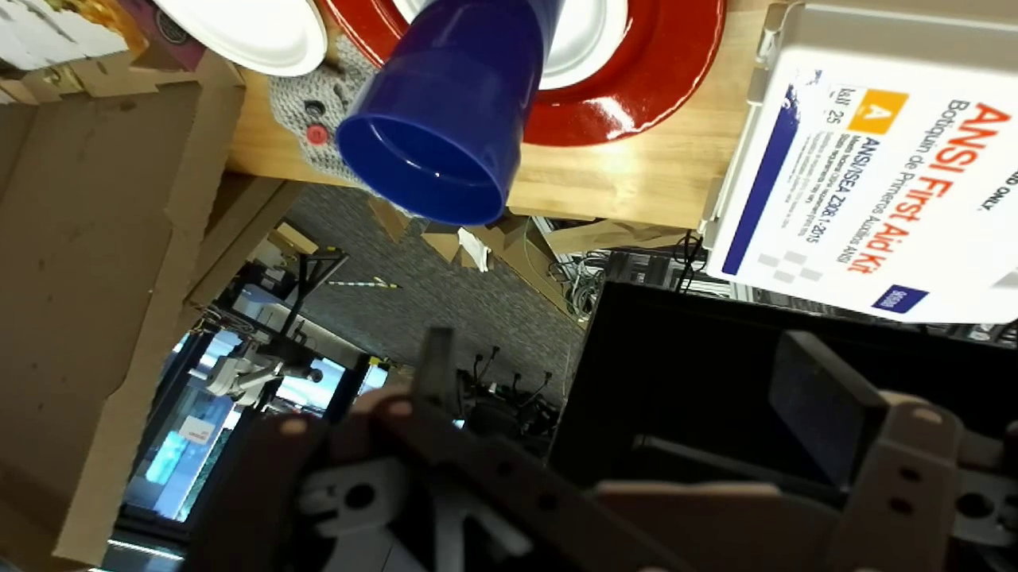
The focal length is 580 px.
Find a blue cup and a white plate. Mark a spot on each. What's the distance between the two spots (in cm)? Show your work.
Blue cup: pixel (433, 82), depth ≈ 24.9 cm
White plate: pixel (592, 22), depth ≈ 34.1 cm
Difference in the image plane ≈ 10.5 cm
Depth difference = 34.1 - 24.9 = 9.2 cm
Distance = sqrt(difference in the image plane^2 + depth difference^2) = sqrt(10.5^2 + 9.2^2) = 14.0 cm
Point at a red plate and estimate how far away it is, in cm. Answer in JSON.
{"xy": [602, 110], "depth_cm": 39.4}
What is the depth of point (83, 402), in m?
0.47
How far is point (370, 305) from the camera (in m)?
4.88
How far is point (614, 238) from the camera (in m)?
1.88
